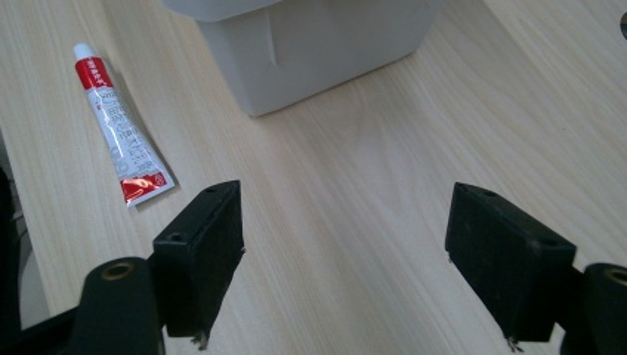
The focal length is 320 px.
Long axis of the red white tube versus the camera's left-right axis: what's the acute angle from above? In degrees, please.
65
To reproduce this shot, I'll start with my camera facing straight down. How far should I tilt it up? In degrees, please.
16
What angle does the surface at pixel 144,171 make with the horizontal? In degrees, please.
14
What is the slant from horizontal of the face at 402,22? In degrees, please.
87
